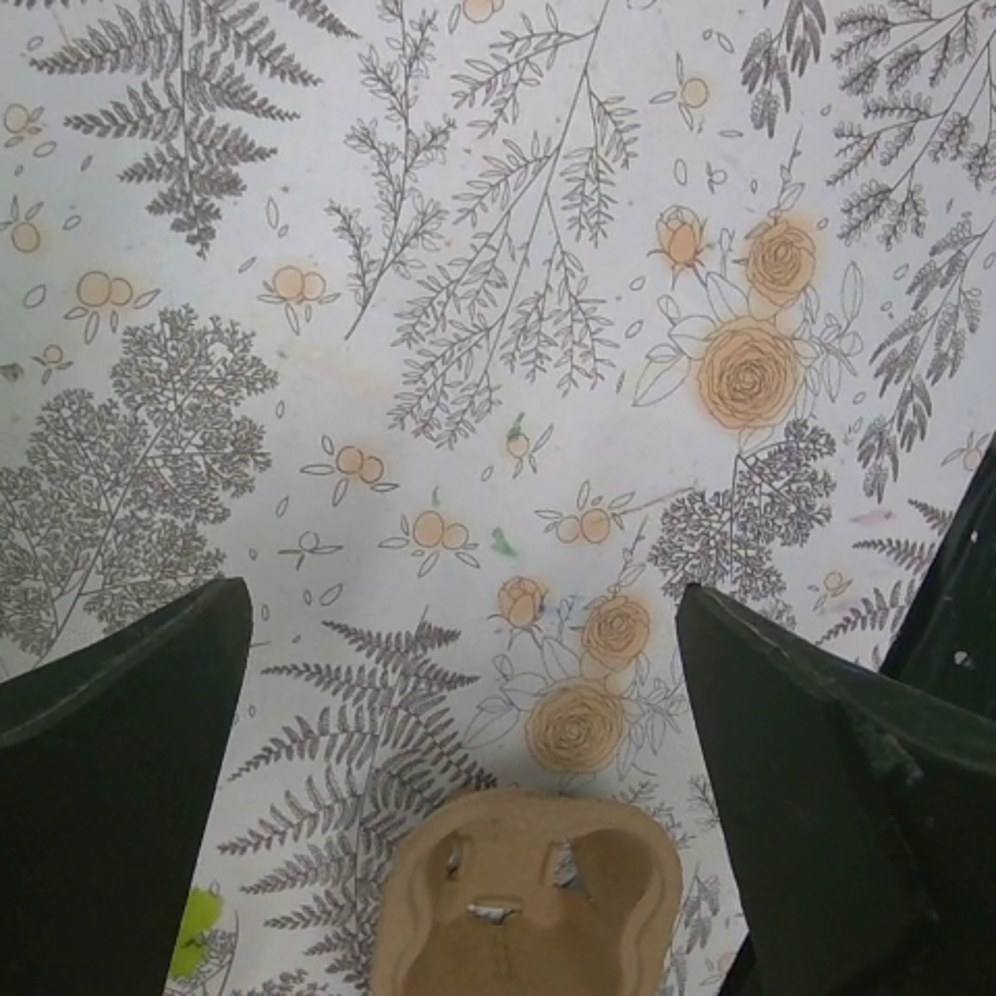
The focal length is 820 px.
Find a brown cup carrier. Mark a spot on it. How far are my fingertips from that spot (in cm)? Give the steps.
Where the fingertips would meet: pixel (463, 604), depth ≈ 14.9 cm
Brown cup carrier: pixel (530, 897), depth ≈ 32.4 cm
Forward = object depth − fingertip depth = 32.4 − 14.9 = 17.5 cm
Right of the fingertips ≈ 2.5 cm
Down from the fingertips ≈ 13.9 cm
Total distance = √(forward² + right² + down²) = √(17.5² + 2.5² + 13.9²) = 22.5 cm
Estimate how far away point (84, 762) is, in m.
0.09
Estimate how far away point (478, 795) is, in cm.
26.5
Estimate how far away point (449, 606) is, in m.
0.29
